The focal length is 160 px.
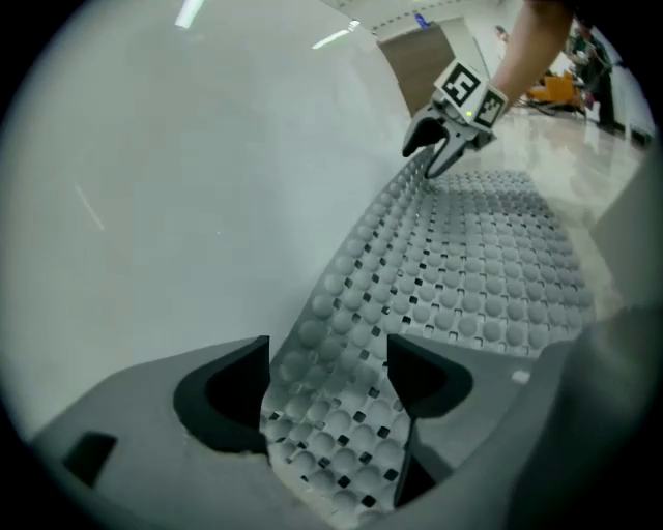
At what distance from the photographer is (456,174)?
0.320 metres

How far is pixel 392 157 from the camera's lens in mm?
277

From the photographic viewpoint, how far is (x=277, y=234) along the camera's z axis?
14.0 centimetres

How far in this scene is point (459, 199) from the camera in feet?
0.833

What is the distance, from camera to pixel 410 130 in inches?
9.05

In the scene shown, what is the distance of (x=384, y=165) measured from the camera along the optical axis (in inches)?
10.08

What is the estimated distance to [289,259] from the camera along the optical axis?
0.150m

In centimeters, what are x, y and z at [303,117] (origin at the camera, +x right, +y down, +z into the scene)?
(-3.4, -16.8, 14.1)

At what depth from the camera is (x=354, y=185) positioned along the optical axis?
8.05 inches

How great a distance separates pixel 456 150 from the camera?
0.178 m
